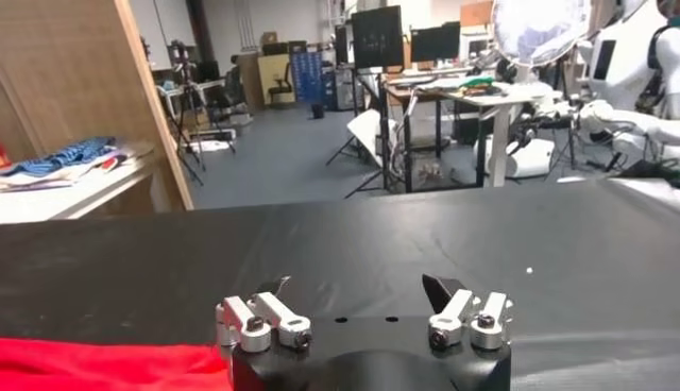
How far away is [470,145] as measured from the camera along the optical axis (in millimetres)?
3535

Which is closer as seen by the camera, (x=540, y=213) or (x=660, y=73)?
(x=540, y=213)

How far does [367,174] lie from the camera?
3.089 meters

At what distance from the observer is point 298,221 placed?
582mm

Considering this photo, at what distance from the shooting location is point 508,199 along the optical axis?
0.573 meters

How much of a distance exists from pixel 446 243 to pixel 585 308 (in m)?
0.172

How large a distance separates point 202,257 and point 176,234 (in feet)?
0.363

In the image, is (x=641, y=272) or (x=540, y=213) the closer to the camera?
(x=641, y=272)

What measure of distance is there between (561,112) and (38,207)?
1680 millimetres

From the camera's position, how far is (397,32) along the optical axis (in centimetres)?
195.4

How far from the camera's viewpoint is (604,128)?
1297 millimetres

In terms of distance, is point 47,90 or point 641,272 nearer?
point 641,272

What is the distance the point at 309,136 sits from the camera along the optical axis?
462.4cm

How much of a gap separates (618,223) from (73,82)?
1708 millimetres

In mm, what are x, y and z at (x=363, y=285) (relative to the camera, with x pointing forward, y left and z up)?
(416, -26, -99)

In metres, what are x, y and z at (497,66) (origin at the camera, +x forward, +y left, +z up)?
(2.561, -1.145, 0.992)

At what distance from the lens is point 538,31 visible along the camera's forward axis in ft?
4.216
